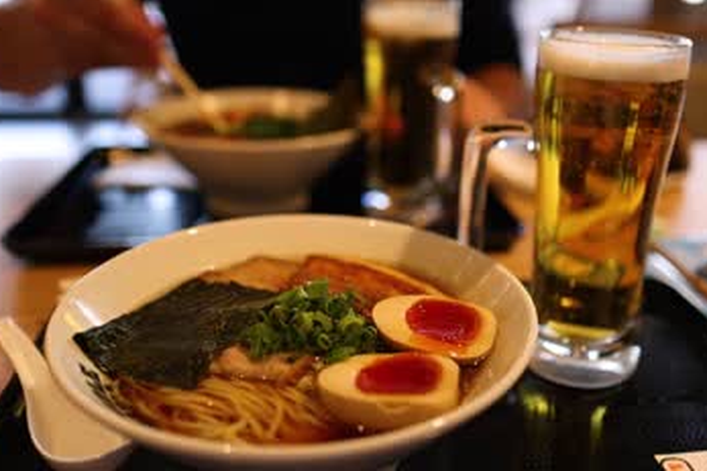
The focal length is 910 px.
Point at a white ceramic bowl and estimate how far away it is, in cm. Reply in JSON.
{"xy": [249, 160], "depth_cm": 62.2}
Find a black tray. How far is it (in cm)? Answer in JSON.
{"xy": [174, 208], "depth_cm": 67.9}
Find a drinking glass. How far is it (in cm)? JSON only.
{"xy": [589, 190], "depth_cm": 49.8}
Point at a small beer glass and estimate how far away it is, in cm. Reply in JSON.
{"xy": [410, 102], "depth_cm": 74.6}
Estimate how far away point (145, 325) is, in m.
0.444
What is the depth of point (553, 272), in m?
0.517
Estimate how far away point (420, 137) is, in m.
0.751
